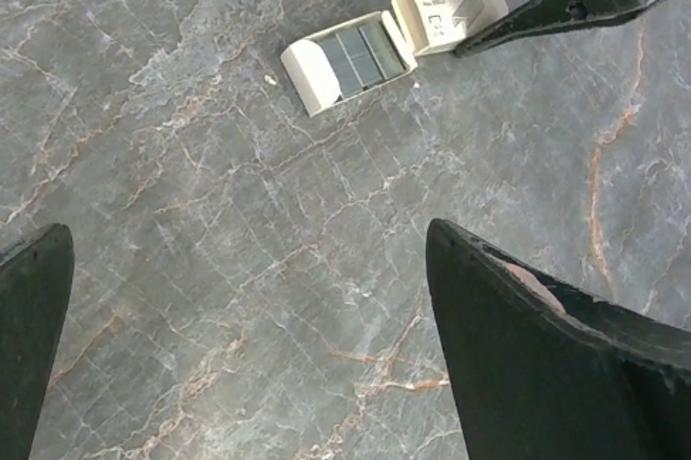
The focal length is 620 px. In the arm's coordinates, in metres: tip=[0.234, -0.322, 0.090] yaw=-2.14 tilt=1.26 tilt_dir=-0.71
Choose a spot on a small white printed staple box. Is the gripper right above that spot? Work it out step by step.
Small white printed staple box: pixel (356, 56)
Where the gripper would land: (156, 283)
Error right in the image ~ 0.078 m
Error up in the image ~ 0.100 m
Image right, in the arm's axes = (cos(yaw), sin(yaw)) = (cos(-2.14), sin(-2.14)) = (-0.539, -0.842)
Image up, in the arm's axes = (-sin(yaw), cos(yaw)) = (0.842, -0.539)
Move = error right * image right + error up * image up = 0.078 * (-0.539, -0.842) + 0.100 * (0.842, -0.539) = (0.042, -0.120) m
Goal = tip + move = (0.234, -0.322) + (0.042, -0.120) = (0.276, -0.442) m
Distance to move = sqrt(0.042**2 + (-0.120)**2) = 0.127 m
Lined up (within 0.02 m)? 0.127 >= 0.02, so no
